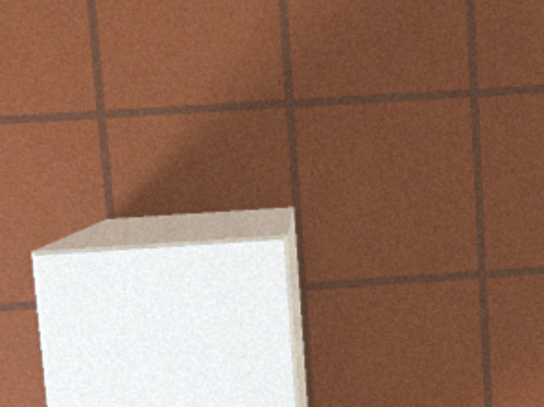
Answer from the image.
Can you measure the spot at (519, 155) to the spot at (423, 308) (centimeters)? 4.7 centimeters
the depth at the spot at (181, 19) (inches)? 9.0 inches
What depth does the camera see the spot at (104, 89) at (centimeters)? 23.1 centimeters
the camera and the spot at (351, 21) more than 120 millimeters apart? Yes
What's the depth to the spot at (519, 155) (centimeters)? 22.8 centimeters
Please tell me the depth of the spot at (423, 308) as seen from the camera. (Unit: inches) 9.1 inches
